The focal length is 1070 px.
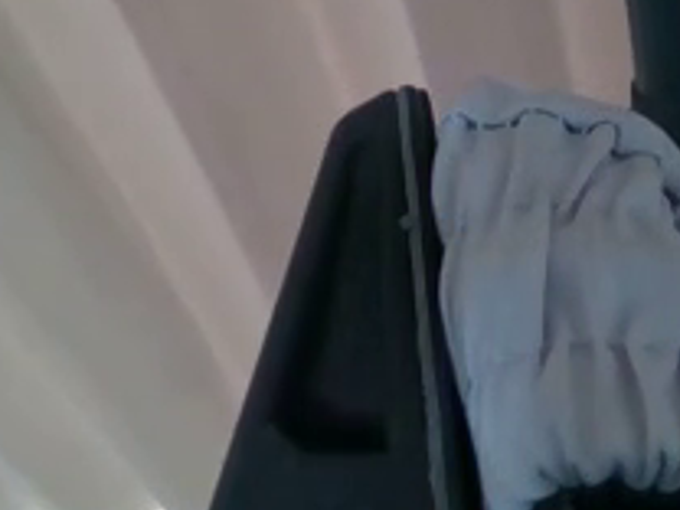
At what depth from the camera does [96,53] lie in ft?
2.071

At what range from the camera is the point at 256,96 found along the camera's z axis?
65.5 centimetres

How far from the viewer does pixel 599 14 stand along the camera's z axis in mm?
600

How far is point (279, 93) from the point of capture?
2.141ft
